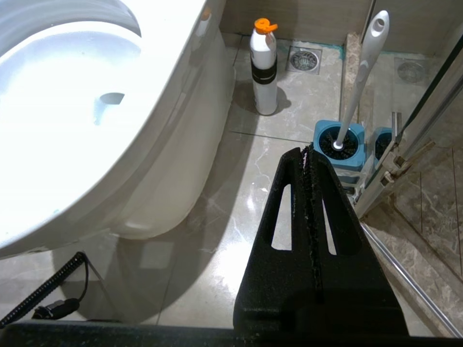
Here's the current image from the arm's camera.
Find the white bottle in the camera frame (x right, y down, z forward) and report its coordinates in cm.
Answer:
[-1.2, -26.3, 62.8]
